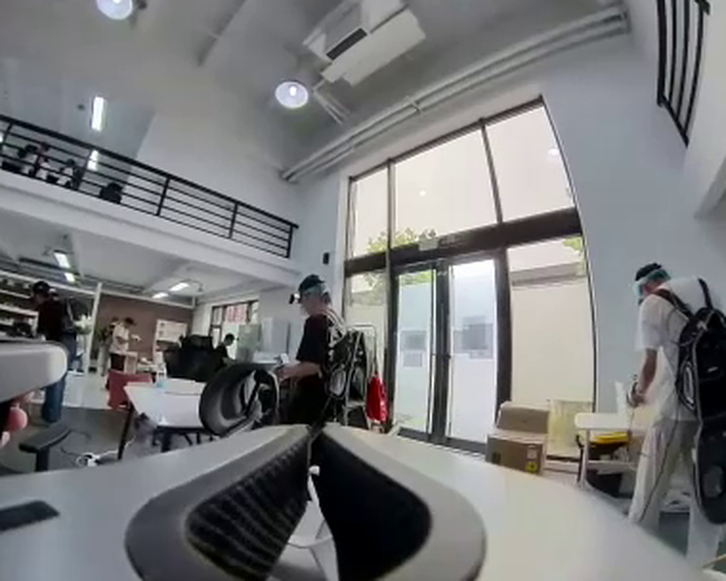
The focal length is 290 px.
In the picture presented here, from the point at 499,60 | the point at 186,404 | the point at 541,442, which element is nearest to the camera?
the point at 186,404

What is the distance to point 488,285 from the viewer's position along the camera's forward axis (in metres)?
3.59

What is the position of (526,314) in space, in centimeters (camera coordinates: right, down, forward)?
(194.3, 28.2, 324.9)

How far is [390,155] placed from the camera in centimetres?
475.2

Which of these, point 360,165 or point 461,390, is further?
point 360,165

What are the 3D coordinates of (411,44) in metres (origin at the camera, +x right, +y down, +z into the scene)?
(0.766, -3.344, 3.251)

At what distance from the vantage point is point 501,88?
336.8 centimetres

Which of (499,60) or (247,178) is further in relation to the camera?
(247,178)

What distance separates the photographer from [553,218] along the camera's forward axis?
3124 mm

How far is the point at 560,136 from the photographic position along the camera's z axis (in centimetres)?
293.8

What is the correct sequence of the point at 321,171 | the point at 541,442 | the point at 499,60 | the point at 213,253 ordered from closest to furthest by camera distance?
the point at 541,442
the point at 499,60
the point at 213,253
the point at 321,171

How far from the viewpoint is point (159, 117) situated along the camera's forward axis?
3.98 m

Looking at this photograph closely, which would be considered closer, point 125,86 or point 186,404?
point 186,404

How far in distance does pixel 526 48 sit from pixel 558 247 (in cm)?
255.1

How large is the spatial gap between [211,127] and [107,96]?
221.9 centimetres

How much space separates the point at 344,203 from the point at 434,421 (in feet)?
12.77

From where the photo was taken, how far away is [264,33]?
3.52 m

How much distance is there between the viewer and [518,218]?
3.39 meters

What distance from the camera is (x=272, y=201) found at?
5446 millimetres

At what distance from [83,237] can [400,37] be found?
18.120ft

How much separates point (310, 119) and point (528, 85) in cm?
401.2

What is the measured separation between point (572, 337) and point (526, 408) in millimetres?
965

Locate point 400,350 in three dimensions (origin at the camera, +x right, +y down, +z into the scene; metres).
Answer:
(0.555, 0.882, 4.198)
